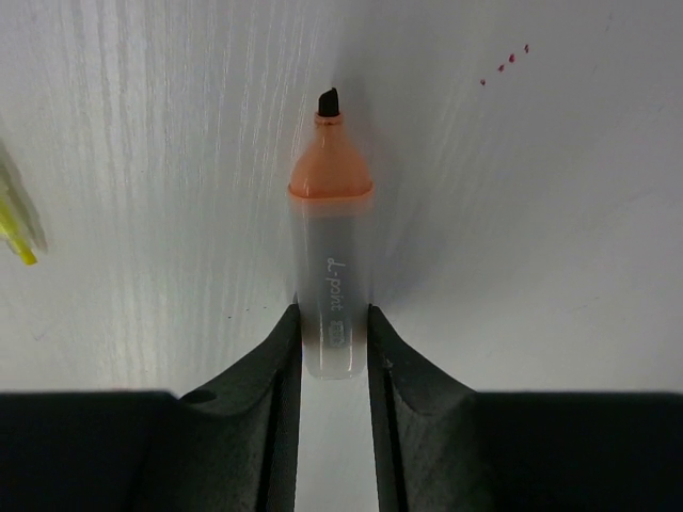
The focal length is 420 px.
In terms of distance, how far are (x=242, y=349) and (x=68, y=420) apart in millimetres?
132

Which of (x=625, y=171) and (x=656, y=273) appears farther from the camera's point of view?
(x=656, y=273)

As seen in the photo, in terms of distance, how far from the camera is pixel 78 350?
15.7 centimetres

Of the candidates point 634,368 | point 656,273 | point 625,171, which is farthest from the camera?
point 634,368

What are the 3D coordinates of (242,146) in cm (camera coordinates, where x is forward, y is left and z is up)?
(11.4, 2.6, 3.0)

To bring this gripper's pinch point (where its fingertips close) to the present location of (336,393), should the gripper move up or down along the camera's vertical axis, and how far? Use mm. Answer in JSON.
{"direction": "down", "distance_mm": 39}

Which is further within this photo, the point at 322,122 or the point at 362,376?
the point at 362,376

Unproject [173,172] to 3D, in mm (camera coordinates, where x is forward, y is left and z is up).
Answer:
(117, 47, 24)

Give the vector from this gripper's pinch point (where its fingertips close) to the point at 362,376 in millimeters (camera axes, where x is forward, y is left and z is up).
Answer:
(29, -12, -30)

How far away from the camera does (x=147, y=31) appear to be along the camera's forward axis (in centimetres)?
9.5

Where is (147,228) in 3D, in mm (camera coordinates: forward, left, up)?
(127, 59, 9)

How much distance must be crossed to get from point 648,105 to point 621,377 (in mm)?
135

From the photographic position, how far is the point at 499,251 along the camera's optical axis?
0.468 feet

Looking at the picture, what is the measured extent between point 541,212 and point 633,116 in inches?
1.40

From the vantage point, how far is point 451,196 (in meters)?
0.128

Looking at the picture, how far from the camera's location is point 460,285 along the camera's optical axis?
0.151 m

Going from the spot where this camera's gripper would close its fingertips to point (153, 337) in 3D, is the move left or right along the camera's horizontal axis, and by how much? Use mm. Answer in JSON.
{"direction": "left", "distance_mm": 68}

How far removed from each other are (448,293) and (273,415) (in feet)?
0.310

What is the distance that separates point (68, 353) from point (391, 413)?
0.458ft

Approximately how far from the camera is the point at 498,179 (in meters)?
0.126

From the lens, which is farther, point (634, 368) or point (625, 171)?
point (634, 368)

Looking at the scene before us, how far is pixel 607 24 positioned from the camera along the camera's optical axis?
10.2 centimetres

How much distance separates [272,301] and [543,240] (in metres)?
0.096

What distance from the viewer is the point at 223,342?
0.524 feet

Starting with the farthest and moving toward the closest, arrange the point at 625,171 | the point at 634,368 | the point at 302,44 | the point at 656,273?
the point at 634,368 > the point at 656,273 > the point at 625,171 > the point at 302,44

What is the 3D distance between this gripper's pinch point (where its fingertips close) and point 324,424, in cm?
7.7

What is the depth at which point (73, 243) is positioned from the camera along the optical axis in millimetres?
128
